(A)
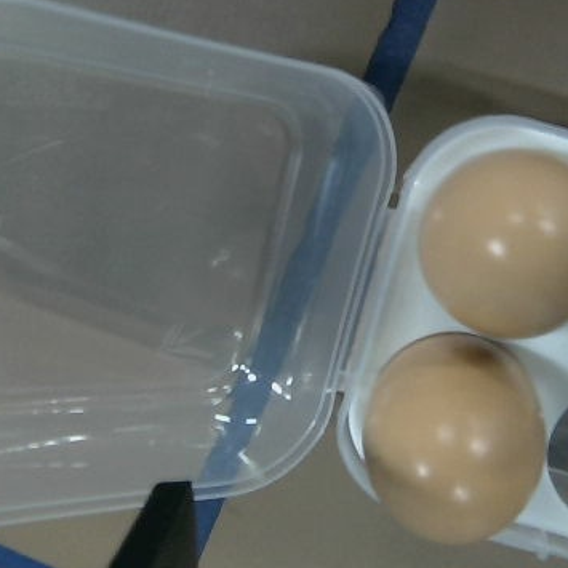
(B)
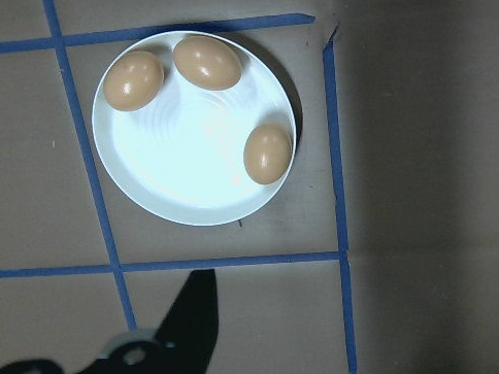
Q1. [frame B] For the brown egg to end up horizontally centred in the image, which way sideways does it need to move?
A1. right

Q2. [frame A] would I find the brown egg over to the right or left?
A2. right

